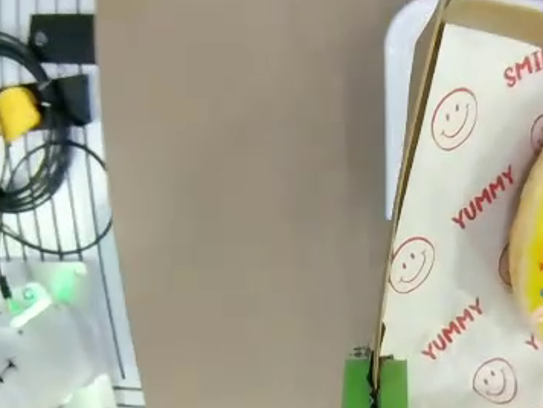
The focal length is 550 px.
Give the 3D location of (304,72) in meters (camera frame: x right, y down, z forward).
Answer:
(0.025, -0.109, 0.449)

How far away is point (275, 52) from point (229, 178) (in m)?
0.114

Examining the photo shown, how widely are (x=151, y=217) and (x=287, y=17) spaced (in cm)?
21.4

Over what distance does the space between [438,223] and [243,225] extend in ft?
1.160

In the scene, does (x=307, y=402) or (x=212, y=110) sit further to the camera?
(x=307, y=402)

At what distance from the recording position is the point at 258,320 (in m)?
0.510

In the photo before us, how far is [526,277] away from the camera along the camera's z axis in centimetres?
14.0

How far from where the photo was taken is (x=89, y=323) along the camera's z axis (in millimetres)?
705

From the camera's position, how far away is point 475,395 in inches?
6.17

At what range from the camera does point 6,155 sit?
65.8cm

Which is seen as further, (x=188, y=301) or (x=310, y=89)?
(x=188, y=301)

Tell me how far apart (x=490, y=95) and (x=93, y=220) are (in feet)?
1.995

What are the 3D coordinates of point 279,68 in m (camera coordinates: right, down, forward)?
(0.005, -0.113, 0.451)

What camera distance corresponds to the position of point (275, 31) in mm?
444

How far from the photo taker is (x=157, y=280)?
1.698 ft

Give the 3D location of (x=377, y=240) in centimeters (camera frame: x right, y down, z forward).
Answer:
(9.2, 3.1, 47.3)

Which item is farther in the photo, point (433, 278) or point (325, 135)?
point (325, 135)

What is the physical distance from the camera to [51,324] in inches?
25.85

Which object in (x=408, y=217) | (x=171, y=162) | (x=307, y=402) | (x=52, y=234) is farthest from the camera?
(x=52, y=234)

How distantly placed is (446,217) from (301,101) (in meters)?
0.324

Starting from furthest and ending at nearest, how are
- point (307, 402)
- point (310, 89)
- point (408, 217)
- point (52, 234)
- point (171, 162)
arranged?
1. point (52, 234)
2. point (307, 402)
3. point (171, 162)
4. point (310, 89)
5. point (408, 217)

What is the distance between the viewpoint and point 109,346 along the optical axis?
720 mm
